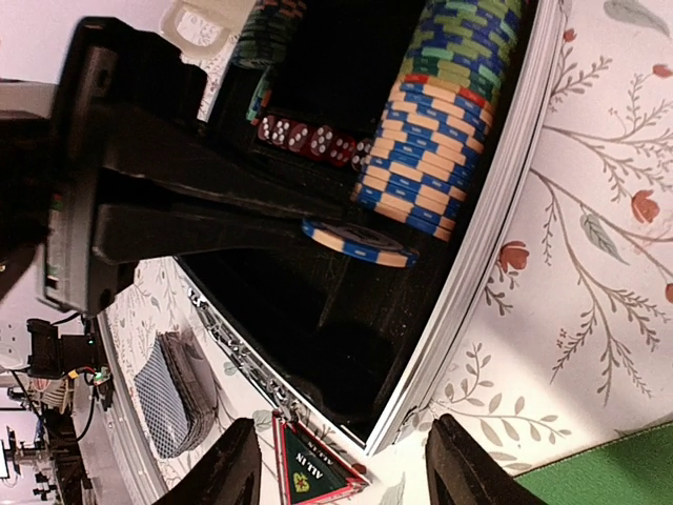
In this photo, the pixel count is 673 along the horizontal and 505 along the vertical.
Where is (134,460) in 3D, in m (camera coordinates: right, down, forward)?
(-0.269, 0.277, 0.364)

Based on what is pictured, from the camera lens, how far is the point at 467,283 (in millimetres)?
108

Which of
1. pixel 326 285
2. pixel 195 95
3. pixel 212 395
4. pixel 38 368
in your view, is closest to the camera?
pixel 195 95

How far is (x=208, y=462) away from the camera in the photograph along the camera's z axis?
0.222ft

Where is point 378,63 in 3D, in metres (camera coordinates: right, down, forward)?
(0.019, -0.089, 0.155)

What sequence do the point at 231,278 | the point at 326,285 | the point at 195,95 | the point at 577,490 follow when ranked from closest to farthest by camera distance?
1. the point at 577,490
2. the point at 195,95
3. the point at 326,285
4. the point at 231,278

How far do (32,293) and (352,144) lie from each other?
2.503 ft

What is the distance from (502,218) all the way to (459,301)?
3.1cm

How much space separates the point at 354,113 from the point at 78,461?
13.439 feet

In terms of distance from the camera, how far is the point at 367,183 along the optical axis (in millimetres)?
114

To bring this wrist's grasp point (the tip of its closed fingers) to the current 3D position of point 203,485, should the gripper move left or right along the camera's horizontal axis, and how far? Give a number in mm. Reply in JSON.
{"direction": "left", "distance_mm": 29}

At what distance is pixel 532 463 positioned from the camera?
0.340 ft

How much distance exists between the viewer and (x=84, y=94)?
82 mm

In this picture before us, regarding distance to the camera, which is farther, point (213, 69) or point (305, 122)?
point (213, 69)

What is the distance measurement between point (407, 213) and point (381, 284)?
4.6 centimetres

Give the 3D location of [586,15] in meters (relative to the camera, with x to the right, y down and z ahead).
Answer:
(0.104, -0.099, 0.103)

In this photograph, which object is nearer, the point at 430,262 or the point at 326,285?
the point at 430,262

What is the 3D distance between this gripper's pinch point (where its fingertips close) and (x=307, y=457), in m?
0.094

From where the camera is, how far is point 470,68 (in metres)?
0.098

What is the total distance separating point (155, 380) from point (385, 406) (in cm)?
21.8

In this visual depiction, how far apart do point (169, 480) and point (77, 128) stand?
0.355 metres

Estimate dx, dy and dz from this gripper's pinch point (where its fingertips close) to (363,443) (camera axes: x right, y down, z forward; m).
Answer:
(0.008, 0.017, 0.023)

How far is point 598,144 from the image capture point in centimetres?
10.2

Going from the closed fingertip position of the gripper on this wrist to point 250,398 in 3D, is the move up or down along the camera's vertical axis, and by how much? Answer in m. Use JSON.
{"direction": "down", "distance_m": 0.042}

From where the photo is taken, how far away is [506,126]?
9.5 cm

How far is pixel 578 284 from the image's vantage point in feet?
0.343

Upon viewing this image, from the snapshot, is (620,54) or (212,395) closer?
(620,54)
